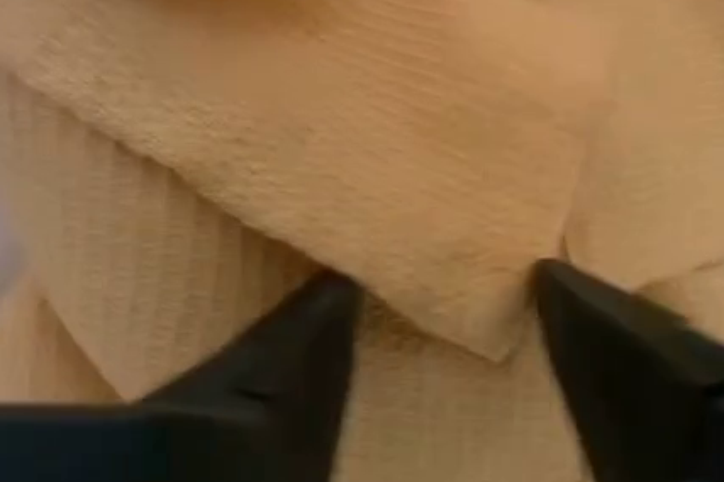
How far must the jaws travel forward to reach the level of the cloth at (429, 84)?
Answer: 20 mm.
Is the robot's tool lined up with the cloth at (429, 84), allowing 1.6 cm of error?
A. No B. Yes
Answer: A.
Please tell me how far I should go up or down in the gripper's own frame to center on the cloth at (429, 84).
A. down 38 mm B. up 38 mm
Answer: B.
